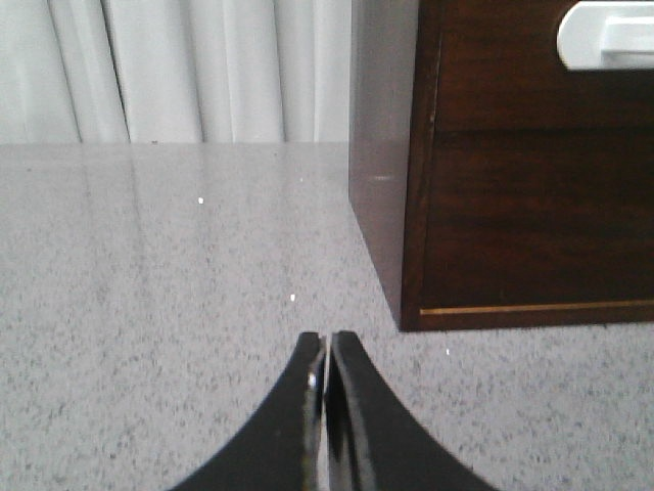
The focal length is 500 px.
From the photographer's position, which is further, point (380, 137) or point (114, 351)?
point (380, 137)

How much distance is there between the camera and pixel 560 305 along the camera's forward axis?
29.6cm

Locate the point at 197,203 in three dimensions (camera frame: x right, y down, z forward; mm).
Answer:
(-131, -22, 510)

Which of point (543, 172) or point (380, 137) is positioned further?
point (380, 137)

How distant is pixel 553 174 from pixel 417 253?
0.08 meters

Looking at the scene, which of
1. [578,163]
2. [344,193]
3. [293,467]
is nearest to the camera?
[293,467]

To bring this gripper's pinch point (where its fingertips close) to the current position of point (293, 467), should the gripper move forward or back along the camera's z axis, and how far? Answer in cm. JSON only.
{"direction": "back", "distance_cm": 5.2}

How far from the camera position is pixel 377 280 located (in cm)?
35.4

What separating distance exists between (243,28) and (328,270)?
45.7 centimetres

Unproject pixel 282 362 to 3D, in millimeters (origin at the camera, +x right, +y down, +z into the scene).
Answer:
(-24, 74, 270)

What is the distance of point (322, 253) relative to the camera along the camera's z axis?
397 millimetres

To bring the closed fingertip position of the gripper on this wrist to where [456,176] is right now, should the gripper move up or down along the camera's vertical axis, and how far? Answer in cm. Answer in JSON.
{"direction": "up", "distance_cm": 5.8}

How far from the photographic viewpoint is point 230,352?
279mm

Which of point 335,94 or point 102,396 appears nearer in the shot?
point 102,396

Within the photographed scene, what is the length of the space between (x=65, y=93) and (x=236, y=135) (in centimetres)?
24.1

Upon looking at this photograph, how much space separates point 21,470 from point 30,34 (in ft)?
2.16

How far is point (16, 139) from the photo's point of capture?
0.74 metres

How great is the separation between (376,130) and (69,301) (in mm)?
231

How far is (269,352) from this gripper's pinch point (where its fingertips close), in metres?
0.17

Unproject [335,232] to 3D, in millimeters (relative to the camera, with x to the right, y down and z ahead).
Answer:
(7, 7, 437)

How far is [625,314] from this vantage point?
0.30 meters

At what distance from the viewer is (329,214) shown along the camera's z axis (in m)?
0.48

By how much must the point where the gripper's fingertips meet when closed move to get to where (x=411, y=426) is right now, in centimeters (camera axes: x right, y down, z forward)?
(1.3, -0.3, -3.9)

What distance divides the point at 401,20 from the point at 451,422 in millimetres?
198

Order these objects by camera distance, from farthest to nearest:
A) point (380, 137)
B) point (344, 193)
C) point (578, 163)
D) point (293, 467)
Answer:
point (344, 193), point (380, 137), point (578, 163), point (293, 467)

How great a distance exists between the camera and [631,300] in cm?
29.9

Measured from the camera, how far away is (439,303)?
0.947 ft
